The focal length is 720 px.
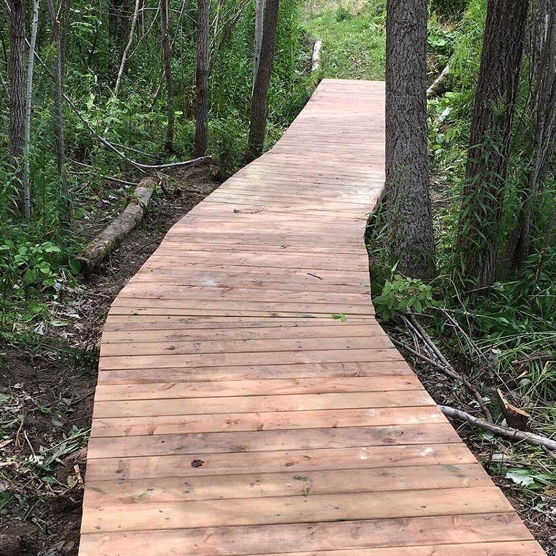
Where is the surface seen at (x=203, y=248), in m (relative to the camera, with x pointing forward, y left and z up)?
(5.33, 0.56, 0.22)

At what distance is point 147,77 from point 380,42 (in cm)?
684

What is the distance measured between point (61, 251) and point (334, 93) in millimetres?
8122

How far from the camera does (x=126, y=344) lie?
147 inches

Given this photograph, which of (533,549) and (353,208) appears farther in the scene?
(353,208)

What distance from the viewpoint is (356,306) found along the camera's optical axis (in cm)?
432

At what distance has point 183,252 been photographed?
5.23 meters

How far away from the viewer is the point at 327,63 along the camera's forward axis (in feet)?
47.4

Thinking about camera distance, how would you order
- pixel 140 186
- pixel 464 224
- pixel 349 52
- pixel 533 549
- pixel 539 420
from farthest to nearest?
pixel 349 52 → pixel 140 186 → pixel 464 224 → pixel 539 420 → pixel 533 549

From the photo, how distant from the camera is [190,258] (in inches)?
201

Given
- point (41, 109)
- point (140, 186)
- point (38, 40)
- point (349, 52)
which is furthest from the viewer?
point (349, 52)

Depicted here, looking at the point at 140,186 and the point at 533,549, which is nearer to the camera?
the point at 533,549

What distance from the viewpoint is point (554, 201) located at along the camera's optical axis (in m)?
5.24

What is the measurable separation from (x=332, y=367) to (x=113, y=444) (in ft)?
3.86

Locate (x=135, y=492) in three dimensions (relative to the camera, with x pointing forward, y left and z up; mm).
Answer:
(2477, 496, -748)

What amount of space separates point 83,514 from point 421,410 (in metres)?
1.47

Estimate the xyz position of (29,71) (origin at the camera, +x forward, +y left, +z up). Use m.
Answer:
(5.19, 1.81, 1.50)

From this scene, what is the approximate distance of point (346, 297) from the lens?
446cm

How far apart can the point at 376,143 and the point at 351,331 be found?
5.77 meters

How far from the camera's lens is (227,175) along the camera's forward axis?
9.01 meters

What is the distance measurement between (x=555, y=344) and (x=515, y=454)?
0.97 meters

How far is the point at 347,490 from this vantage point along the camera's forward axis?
254 cm

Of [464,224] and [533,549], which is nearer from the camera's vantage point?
[533,549]
